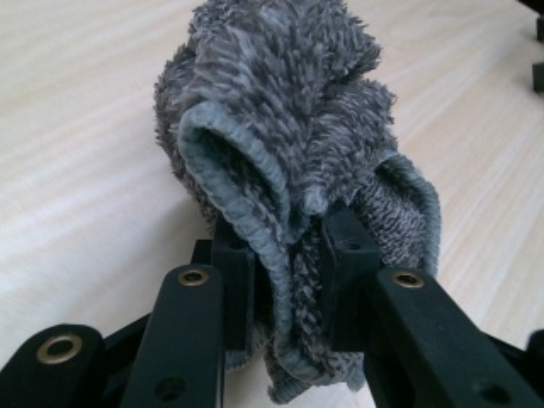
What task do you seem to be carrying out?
You seem to be gripping a fluffy cloth, perhaps to pick it up or move it.
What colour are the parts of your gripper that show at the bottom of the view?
They are black, with brass-coloured rings at the joints.
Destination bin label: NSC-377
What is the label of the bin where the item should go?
NSC-377
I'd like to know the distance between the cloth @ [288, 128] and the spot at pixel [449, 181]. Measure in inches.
around 6.7in
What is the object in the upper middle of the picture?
It is a fluffy, bunched-up towel or cloth with a stitched edge.
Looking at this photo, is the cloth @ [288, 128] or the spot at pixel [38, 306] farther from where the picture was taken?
the spot at pixel [38, 306]
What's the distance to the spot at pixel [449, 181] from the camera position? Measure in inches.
around 8.7in
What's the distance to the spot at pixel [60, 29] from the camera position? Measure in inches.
around 7.9in
